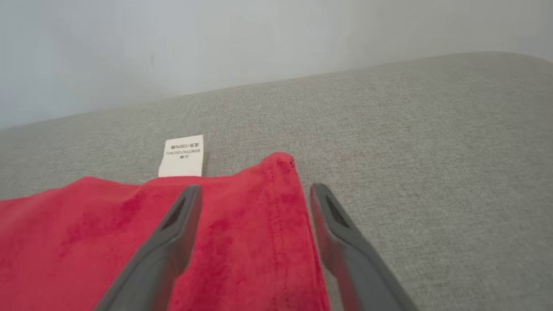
Depth estimate for point (266, 172), please. Measure in millimeters.
164 millimeters

Depth estimate for point (496, 264), please. Measure in millimeters.
111 millimeters

Depth estimate for the label seen at (182, 155), please. Measure in millimeters.
179 millimeters

Depth estimate for point (59, 1), please. Measure in millimeters.
358 millimeters

Depth estimate for point (78, 310), please. Measure in millimeters.
108 millimeters

Depth estimate for point (139, 295), please. Measure in millimeters.
61 millimeters

